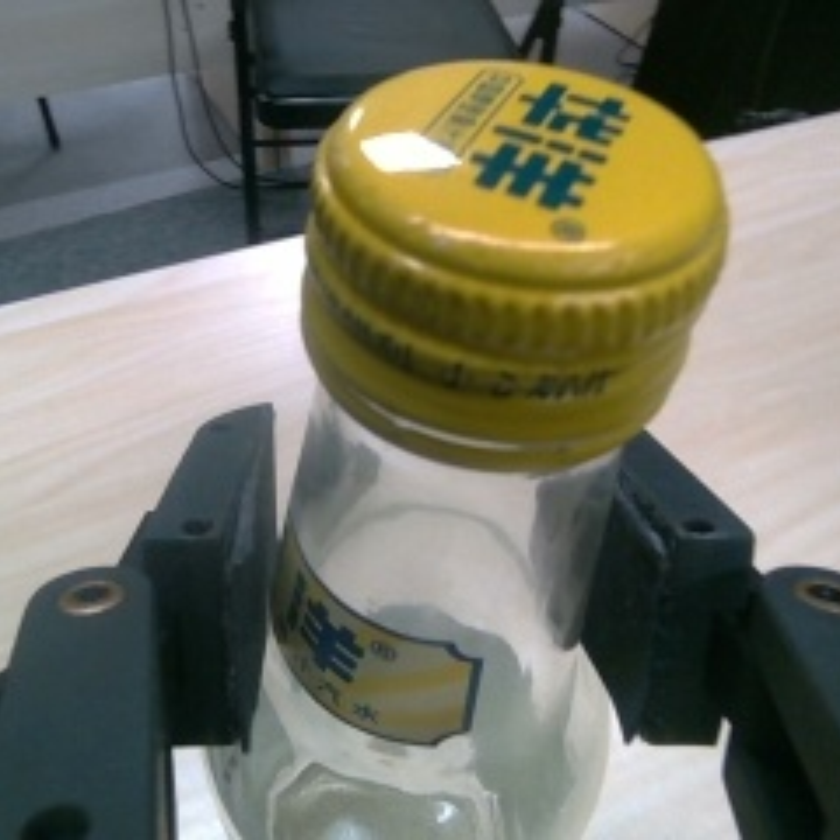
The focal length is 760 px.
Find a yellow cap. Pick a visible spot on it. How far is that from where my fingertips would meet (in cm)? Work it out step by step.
Where the fingertips would meet: at (408, 470), depth ≈ 11.4 cm
Yellow cap: at (519, 222), depth ≈ 5.4 cm
Ahead = object depth − fingertip depth = 5.4 − 11.4 = -6.0 cm
Right of the fingertips ≈ 0.3 cm
Down from the fingertips ≈ -2.1 cm
Distance = √(ahead² + right² + down²) = √((-6.0)² + 0.3² + (-2.1)²) = 6.4 cm
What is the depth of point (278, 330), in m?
0.341
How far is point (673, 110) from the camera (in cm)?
154.0
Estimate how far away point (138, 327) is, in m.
0.341
